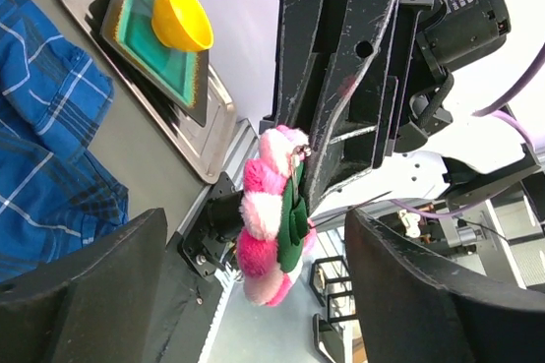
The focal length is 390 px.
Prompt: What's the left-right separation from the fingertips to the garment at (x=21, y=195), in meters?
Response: 0.186 left

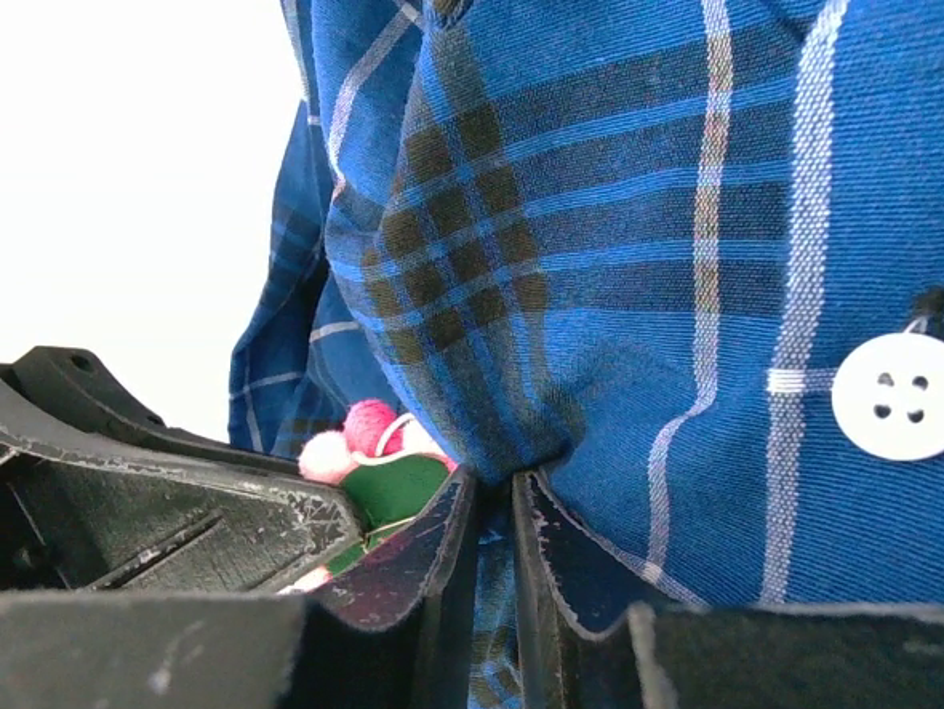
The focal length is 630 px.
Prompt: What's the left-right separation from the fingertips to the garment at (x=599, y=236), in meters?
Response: 0.018 right

